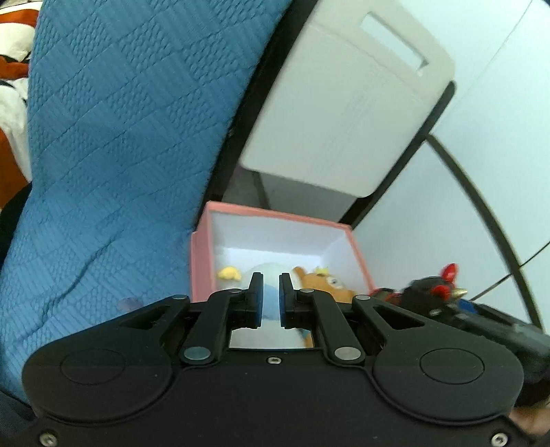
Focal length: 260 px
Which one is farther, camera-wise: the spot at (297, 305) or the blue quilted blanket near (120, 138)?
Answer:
the blue quilted blanket near (120, 138)
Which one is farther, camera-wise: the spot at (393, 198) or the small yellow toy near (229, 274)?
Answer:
the spot at (393, 198)
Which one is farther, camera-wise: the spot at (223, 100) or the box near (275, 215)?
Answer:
the box near (275, 215)
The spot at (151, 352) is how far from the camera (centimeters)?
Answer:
5.7 cm
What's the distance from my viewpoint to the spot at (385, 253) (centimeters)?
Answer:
59.4 cm
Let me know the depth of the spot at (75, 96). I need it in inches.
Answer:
9.4 in
